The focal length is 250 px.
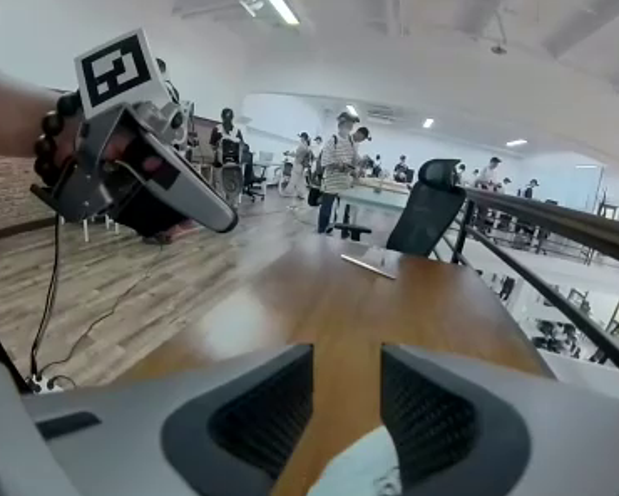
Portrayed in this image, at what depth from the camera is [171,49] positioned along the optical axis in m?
2.728

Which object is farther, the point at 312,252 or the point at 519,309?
the point at 519,309

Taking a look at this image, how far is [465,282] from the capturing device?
685 mm

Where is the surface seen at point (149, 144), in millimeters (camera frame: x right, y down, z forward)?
(-126, -76, 173)

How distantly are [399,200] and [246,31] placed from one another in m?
4.242

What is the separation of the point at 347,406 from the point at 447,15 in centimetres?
461.0

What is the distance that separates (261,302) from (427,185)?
120.8 cm

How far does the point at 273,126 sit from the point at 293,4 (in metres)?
2.365

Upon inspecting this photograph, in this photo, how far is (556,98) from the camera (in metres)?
2.566

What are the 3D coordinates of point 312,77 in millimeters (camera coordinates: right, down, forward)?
(-27, -2992, 3881)

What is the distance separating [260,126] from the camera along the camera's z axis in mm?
4803

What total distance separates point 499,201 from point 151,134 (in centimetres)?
108.2

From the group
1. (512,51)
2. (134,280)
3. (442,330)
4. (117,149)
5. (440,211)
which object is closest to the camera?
(117,149)

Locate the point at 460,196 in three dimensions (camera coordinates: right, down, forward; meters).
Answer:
(0.694, -0.226, 1.012)

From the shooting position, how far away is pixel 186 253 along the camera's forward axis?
7.881 feet

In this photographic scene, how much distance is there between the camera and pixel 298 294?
53.3 cm

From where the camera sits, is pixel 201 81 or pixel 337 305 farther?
pixel 201 81

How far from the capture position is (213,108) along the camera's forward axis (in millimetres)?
3872

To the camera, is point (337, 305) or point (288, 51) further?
point (288, 51)

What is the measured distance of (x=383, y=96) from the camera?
11.933 feet

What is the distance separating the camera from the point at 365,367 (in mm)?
351

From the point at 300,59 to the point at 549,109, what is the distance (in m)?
4.529

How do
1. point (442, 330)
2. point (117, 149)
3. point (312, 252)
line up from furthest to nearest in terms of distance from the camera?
1. point (312, 252)
2. point (442, 330)
3. point (117, 149)
